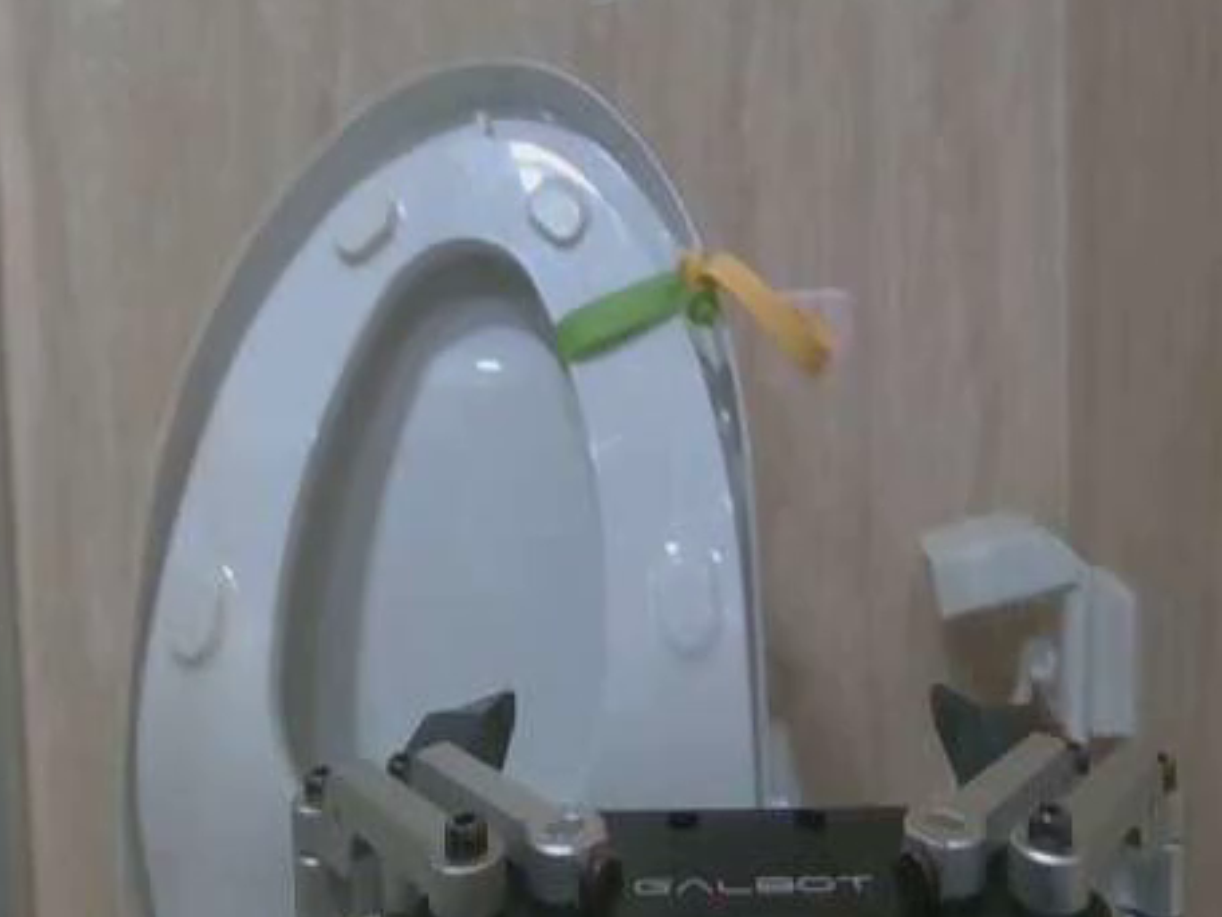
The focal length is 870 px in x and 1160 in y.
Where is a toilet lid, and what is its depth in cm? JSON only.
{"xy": [414, 502], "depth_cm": 57.6}
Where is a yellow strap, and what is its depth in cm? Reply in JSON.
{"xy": [700, 274], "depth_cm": 51.1}
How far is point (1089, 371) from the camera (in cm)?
77.1
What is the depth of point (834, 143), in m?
0.827
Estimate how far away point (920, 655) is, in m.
0.838
